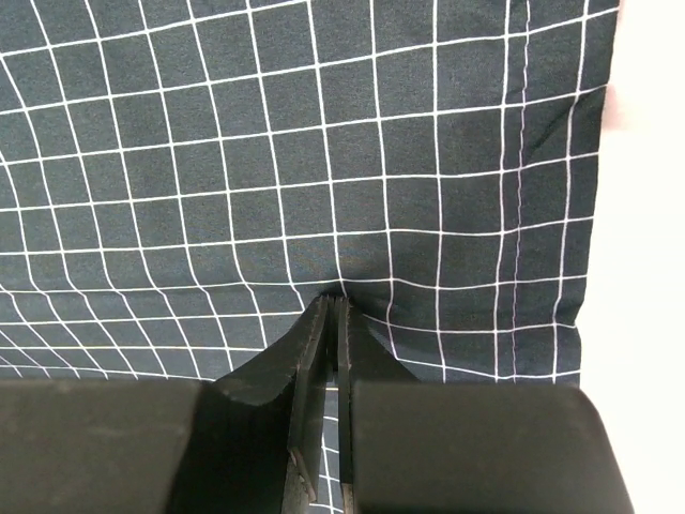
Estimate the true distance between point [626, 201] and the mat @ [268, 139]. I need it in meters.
0.107 meters.

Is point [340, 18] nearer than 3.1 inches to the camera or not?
Nope.

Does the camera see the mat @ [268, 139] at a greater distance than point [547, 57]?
Yep.

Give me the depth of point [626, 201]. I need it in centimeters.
11.9 centimeters.

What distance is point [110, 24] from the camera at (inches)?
4.9 inches.

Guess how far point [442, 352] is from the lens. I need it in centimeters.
14.6 centimeters.

